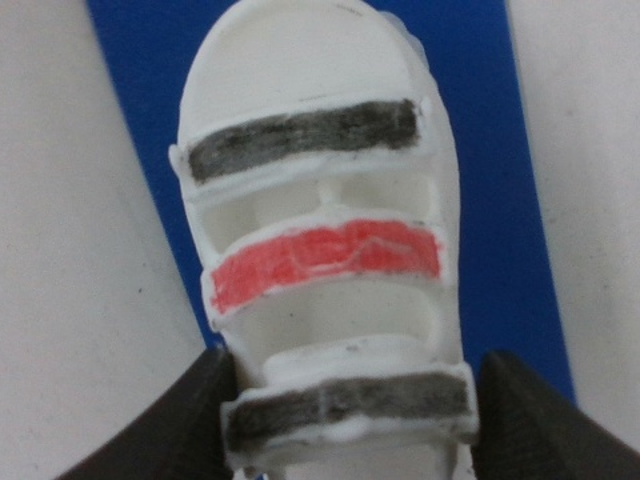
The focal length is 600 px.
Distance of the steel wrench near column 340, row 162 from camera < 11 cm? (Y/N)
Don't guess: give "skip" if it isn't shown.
skip
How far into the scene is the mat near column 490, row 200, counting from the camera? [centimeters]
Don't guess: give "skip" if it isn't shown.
16.1
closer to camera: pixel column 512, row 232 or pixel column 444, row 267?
pixel column 444, row 267
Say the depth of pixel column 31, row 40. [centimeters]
14.2
